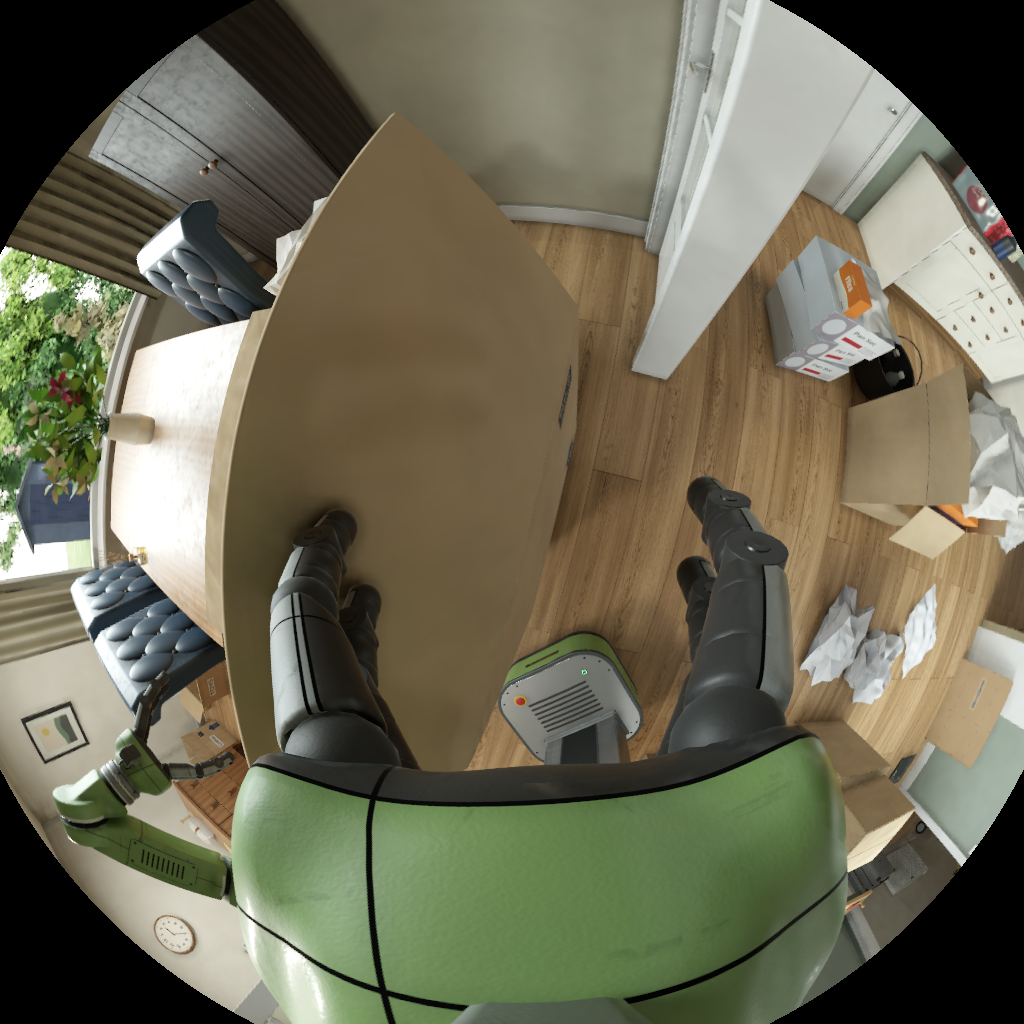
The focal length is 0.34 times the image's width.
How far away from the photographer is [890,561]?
1000mm

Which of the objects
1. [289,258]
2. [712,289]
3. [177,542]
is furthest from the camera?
[177,542]

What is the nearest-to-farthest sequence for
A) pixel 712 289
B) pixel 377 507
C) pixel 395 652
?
pixel 377 507
pixel 395 652
pixel 712 289

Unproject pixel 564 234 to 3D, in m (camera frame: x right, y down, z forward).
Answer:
(0.247, -1.306, 1.246)

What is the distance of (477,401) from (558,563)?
3.832 feet

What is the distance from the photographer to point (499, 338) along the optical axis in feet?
0.640

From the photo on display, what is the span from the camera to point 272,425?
102 millimetres

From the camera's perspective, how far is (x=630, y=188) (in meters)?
0.905

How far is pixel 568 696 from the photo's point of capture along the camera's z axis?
1073 millimetres

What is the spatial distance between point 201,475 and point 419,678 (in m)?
1.024

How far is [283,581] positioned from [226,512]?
0.151ft

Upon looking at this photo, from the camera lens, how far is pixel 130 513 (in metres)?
0.875

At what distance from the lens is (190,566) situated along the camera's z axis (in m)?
0.756

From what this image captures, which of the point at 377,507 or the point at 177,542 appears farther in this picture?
the point at 177,542

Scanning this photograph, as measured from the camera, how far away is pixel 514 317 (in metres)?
0.201

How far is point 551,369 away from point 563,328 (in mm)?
41

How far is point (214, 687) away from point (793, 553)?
361.1cm

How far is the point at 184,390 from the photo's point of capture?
75.0 cm

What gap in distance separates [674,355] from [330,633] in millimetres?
1217

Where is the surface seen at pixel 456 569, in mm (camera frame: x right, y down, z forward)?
(-35, 37, 216)

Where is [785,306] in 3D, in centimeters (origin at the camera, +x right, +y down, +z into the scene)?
(113.4, -85.2, 93.0)

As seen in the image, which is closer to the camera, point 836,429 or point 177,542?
point 177,542

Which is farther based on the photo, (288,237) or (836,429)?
(836,429)
